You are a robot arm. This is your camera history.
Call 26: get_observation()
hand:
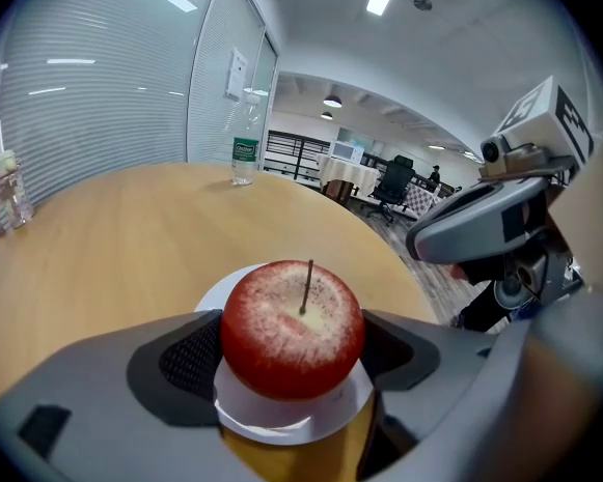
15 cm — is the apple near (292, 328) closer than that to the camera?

yes

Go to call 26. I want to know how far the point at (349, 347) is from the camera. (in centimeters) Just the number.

7.0

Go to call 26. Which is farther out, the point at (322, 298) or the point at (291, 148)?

point at (291, 148)

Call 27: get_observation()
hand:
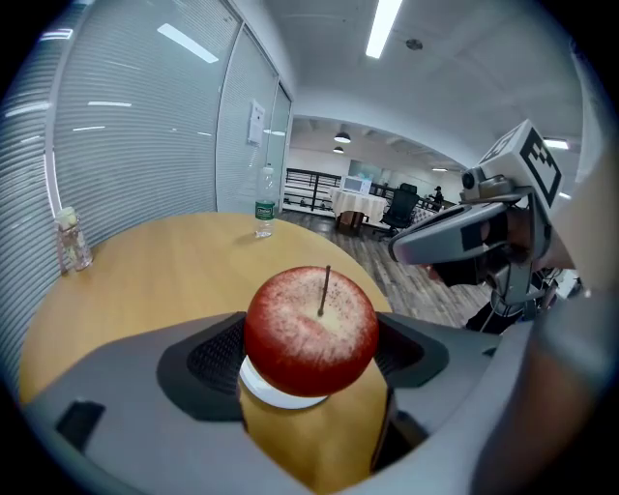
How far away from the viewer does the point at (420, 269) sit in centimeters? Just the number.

190.8

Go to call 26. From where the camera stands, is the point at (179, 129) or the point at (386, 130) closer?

point at (179, 129)

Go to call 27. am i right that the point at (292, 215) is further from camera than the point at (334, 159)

no

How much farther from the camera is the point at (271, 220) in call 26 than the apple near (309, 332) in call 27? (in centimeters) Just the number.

21.2

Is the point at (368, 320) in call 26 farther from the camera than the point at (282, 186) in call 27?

no

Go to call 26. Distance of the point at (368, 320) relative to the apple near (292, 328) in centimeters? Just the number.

4.6

